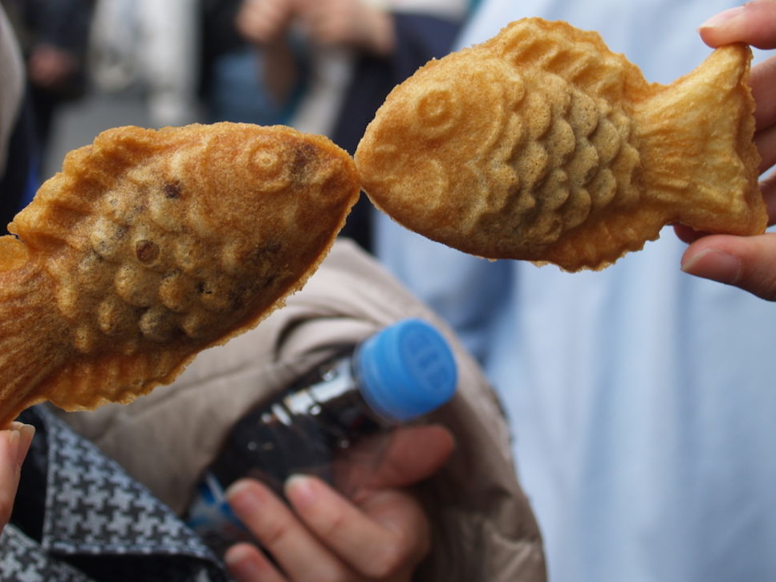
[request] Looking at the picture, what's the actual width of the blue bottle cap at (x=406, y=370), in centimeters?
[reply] 3.3 cm
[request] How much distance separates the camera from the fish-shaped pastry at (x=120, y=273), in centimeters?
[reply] 30.0 cm
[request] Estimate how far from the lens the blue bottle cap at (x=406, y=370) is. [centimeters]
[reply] 36.9 cm
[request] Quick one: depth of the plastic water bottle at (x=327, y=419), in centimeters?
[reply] 40.4 cm
